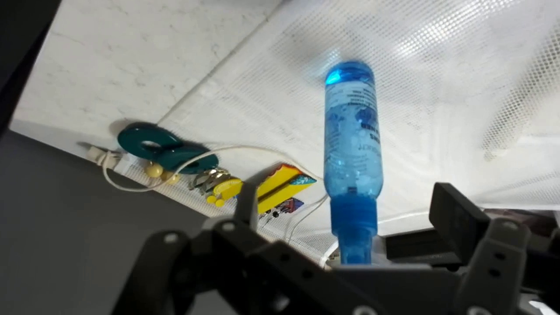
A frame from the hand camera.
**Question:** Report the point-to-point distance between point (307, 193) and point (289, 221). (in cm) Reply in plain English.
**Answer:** Point (307, 193) and point (289, 221) are 7.0 cm apart.

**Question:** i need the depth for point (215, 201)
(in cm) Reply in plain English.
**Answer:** The z-distance from the camera to point (215, 201) is 36.5 cm.

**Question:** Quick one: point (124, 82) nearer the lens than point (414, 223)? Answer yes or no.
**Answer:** Yes.

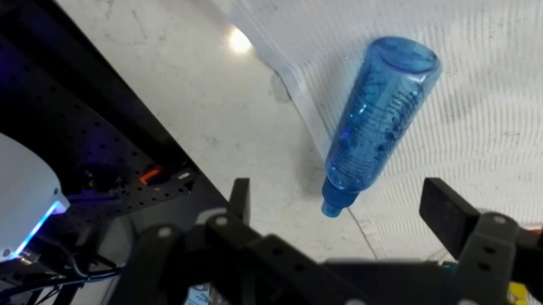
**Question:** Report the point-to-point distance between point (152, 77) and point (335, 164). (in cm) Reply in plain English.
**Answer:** Point (152, 77) and point (335, 164) are 11.1 cm apart.

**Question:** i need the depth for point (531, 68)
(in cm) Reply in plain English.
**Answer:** The z-distance from the camera to point (531, 68) is 14.6 cm.

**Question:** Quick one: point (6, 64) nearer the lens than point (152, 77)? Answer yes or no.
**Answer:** No.

